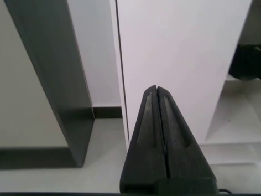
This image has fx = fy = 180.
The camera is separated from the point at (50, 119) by 50.2 centimetres.
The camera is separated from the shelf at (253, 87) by 64.8 centimetres.
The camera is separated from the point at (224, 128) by 59.9 centimetres.
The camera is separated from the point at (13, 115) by 49.7 centimetres.
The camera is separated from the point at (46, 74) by 43.8 centimetres.
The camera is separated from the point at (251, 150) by 63.7 centimetres.
